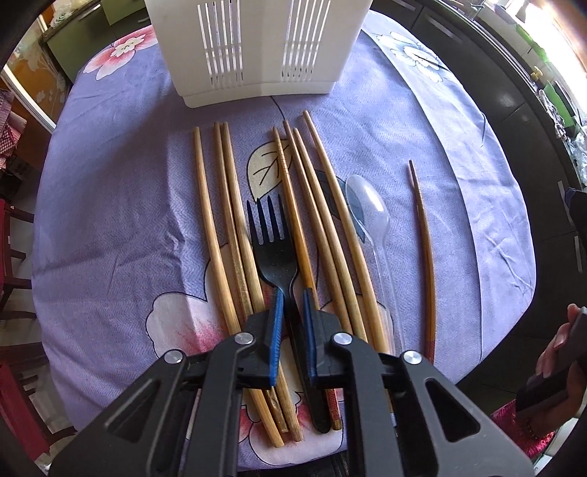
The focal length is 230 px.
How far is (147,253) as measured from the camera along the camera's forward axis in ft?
0.428

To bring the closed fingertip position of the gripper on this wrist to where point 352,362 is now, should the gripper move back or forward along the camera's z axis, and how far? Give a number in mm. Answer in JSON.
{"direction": "back", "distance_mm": 65}

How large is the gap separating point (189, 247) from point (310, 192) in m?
0.087

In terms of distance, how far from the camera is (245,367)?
6.8 cm

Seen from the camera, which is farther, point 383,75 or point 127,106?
point 383,75

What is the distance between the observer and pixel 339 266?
0.139m

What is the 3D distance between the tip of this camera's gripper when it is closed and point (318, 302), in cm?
1.8

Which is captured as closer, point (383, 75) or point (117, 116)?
point (117, 116)

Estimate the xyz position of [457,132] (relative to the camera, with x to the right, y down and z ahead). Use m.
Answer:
(0.193, -0.125, 0.188)

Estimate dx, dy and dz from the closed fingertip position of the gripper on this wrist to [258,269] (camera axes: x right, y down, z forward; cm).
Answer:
(-2.0, -1.7, 0.6)

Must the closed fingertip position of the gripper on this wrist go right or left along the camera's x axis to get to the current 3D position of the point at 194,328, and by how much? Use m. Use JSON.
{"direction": "left", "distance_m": 0.060}

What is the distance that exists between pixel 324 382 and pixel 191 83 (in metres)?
0.197

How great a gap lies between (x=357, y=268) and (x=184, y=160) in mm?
143

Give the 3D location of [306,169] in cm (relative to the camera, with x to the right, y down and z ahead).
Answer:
(1.0, -4.9, 15.1)

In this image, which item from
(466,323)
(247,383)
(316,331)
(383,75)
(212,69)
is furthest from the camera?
(383,75)

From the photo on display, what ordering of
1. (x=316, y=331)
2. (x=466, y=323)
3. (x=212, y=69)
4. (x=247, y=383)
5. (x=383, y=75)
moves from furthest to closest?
1. (x=383, y=75)
2. (x=466, y=323)
3. (x=212, y=69)
4. (x=316, y=331)
5. (x=247, y=383)

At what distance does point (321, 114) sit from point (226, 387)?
0.191 m

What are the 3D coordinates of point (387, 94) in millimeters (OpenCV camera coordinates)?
(100, -152, 184)

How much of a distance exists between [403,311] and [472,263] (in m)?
0.090

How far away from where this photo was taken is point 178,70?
0.362ft

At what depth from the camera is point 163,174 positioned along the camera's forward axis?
14.1 centimetres

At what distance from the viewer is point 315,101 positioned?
0.168 m

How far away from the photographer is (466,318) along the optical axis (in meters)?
0.146

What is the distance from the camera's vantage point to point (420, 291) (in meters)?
0.146

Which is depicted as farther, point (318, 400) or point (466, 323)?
point (466, 323)

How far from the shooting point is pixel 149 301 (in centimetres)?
12.4

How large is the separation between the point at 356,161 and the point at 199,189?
0.381 ft
